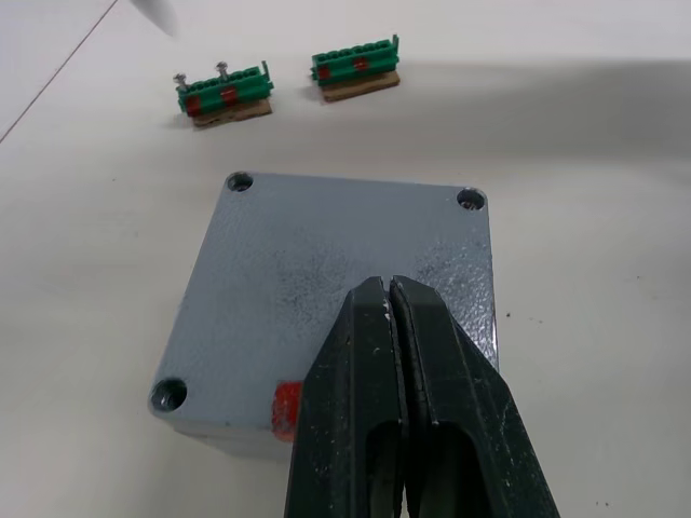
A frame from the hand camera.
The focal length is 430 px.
spatial distance the grey lid located at 325,253 to the point at 382,269 ... 0.015m
more remote of the point at 275,70 and the point at 382,269 ... the point at 275,70
nearest pick (the point at 430,358, the grey lid located at 325,253) ... the point at 430,358
which farther the point at 199,393 or the point at 175,103 ... the point at 175,103
d(the point at 275,70, the point at 430,358) ... 0.210m
straight-line distance the point at 285,315 to the point at 199,393 ... 0.024m
camera range to the point at 357,259 ... 0.104m
